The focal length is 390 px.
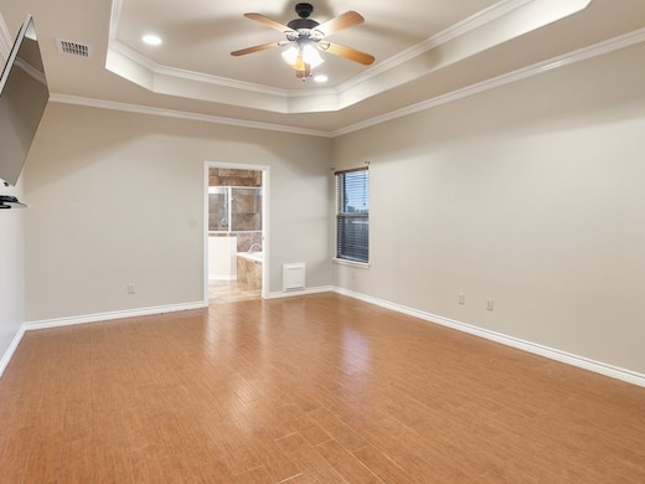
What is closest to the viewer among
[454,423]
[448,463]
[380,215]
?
[448,463]

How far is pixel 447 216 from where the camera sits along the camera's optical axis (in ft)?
15.7

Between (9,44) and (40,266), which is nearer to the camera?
(9,44)

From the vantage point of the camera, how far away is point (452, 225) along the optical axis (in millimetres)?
4713

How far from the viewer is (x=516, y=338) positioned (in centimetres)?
404

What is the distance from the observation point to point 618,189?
10.6 ft

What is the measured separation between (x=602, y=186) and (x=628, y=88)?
31.1 inches

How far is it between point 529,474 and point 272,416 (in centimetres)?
152

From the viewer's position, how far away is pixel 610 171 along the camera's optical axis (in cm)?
328

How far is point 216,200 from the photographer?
29.3 ft

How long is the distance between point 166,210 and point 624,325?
17.0 ft

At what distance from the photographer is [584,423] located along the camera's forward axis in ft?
8.43

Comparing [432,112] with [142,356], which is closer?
[142,356]

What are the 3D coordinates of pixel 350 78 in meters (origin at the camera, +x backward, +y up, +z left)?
(-4.94, 2.06, -0.35)

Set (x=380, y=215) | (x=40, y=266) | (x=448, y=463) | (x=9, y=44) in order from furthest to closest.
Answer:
(x=380, y=215)
(x=40, y=266)
(x=9, y=44)
(x=448, y=463)

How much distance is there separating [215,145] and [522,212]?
4.12 metres

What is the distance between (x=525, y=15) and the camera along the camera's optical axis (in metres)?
3.12

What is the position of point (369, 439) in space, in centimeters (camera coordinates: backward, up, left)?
(-237, -118, -28)

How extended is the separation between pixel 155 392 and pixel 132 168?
3.20 meters

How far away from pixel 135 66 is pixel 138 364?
10.1 feet

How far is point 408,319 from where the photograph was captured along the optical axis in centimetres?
508

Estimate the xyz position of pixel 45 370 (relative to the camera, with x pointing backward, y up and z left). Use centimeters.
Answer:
(-337, -110, 239)

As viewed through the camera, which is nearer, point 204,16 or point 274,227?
point 204,16
